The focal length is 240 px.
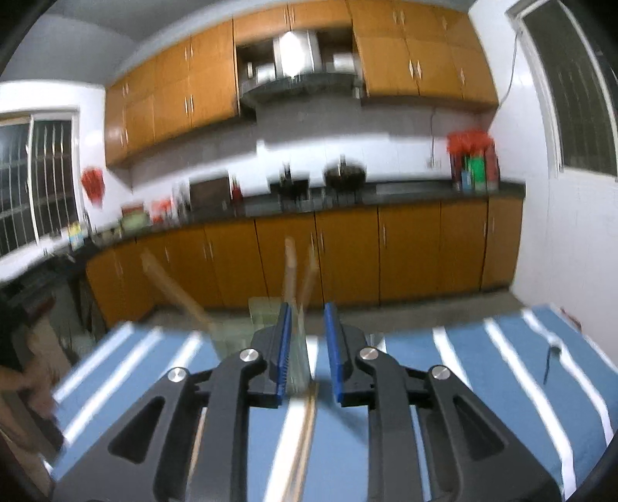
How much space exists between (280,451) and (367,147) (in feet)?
6.44

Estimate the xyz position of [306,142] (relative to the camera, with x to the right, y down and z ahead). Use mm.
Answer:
(-6, -901, 1810)

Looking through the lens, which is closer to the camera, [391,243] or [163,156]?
[391,243]

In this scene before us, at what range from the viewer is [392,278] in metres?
1.49

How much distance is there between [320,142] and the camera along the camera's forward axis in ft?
5.90

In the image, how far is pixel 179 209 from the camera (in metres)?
2.00

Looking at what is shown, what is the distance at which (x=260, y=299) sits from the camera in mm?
1657

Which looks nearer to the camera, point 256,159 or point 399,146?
point 399,146

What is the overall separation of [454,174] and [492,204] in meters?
0.51

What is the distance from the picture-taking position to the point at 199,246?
5.182 ft

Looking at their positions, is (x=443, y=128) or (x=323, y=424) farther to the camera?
(x=443, y=128)

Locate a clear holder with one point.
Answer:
(299, 347)

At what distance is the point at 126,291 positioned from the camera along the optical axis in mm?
1489

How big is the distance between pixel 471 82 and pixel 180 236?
8.265 ft

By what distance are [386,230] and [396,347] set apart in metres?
1.08

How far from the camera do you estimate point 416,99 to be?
1.37 meters

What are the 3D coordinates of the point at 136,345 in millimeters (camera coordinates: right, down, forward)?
(-432, 236, 450)

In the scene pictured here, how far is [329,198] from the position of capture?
4.945 ft
